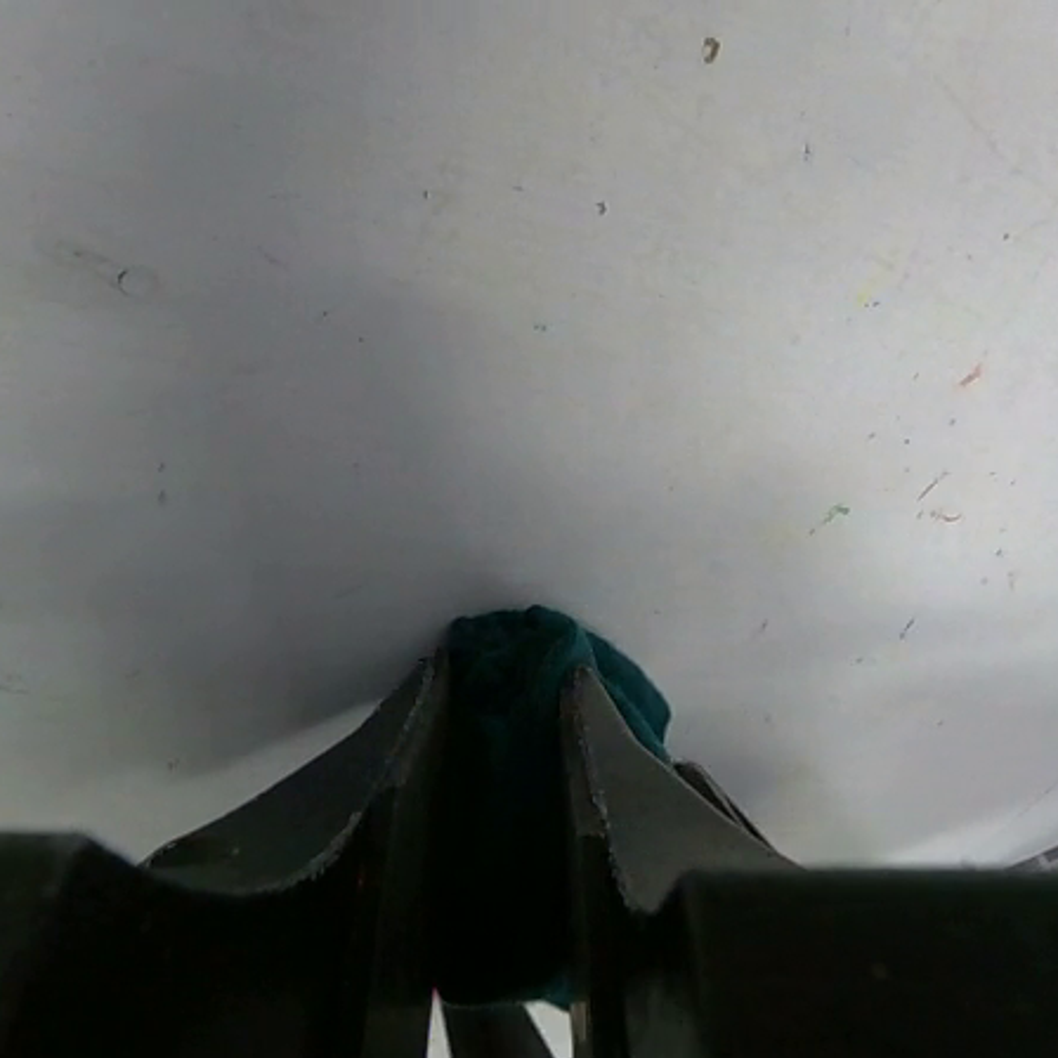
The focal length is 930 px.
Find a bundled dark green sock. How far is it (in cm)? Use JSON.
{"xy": [499, 903], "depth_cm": 13.1}
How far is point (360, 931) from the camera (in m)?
0.076
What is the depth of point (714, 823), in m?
0.085
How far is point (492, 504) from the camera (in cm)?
14.1
